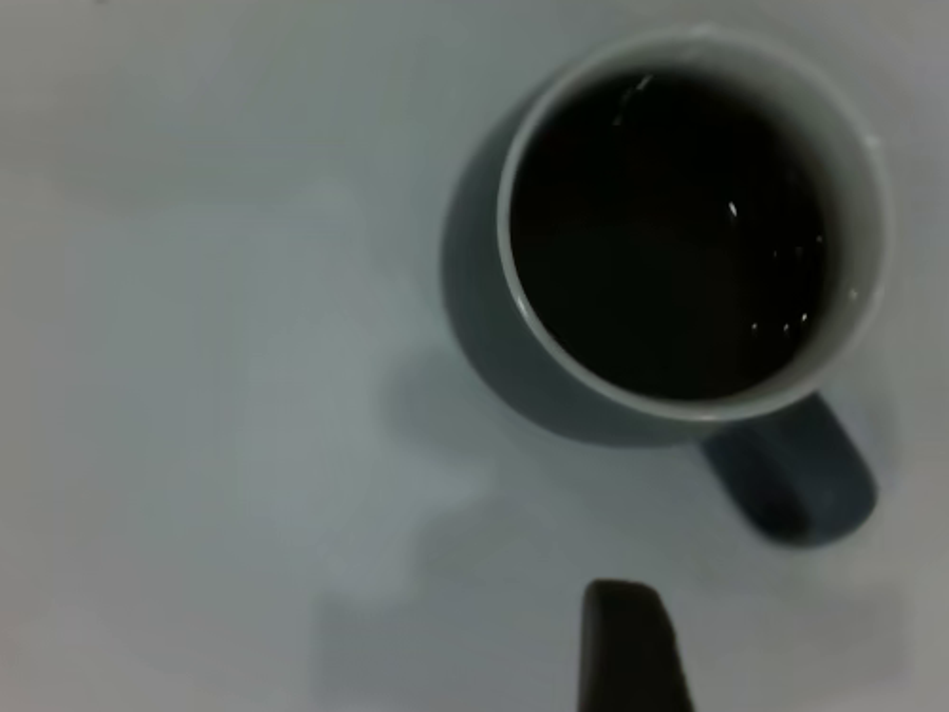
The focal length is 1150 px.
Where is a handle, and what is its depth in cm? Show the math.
Pixel: (790, 466)
Endpoints: (742, 509), (849, 441)
Span in the image = √((849 − 742)² + (509 − 441)²) = 127 px
True span ≈ 3.6 cm
Distance = focal length × true span ÷ span in the image = 1150 × 3.6 ÷ 127 = 32.6 cm
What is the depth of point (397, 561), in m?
0.32
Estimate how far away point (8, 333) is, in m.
0.32
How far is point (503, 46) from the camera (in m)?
0.34
